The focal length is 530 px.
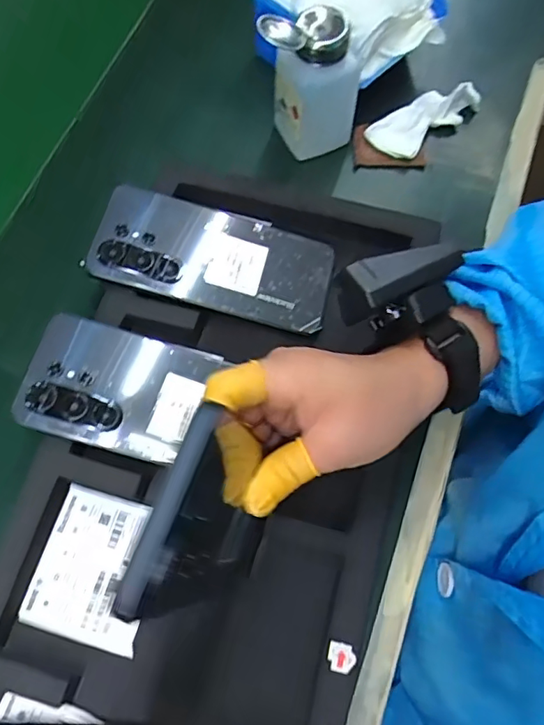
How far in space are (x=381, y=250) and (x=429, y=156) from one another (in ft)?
0.356

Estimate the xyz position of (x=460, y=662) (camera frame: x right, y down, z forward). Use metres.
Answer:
(0.104, 0.166, 0.291)

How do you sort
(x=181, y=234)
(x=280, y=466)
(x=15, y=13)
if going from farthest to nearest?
(x=15, y=13) → (x=181, y=234) → (x=280, y=466)

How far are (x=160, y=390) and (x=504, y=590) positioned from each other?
0.224 metres

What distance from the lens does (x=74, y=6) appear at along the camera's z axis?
136.5 cm

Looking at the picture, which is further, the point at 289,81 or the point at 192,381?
the point at 289,81

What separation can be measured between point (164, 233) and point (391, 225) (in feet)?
0.552

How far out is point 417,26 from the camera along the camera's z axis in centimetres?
44.7

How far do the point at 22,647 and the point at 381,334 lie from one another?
28.1 centimetres

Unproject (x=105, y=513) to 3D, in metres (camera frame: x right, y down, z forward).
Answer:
(-0.107, 0.097, 0.338)

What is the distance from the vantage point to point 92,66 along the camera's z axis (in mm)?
1486

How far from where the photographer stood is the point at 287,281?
0.385 metres

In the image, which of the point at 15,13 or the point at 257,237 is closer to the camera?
the point at 257,237

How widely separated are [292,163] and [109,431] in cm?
27.9

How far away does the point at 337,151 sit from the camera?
1.488 feet

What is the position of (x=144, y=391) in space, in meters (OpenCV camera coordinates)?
(-0.083, 0.019, 0.342)

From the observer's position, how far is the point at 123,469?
13.02 inches

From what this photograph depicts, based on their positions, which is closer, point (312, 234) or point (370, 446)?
point (370, 446)

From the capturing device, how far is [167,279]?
1.204 ft

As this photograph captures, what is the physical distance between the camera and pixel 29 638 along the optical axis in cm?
31.3

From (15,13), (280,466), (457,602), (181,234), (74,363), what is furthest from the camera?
(15,13)

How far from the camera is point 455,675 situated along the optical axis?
0.966ft

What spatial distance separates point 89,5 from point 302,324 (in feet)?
4.604
